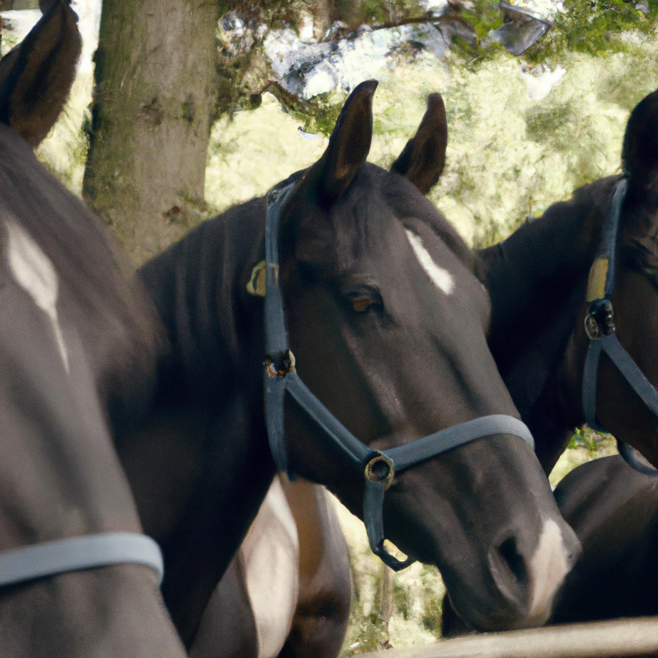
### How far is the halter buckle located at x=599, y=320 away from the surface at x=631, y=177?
0.7 feet

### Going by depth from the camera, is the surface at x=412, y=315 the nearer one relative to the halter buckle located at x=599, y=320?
Yes

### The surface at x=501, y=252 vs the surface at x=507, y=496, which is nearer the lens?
The surface at x=507, y=496

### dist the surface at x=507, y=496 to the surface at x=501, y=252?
2.1 feet

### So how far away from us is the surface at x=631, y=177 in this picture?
5.5 feet

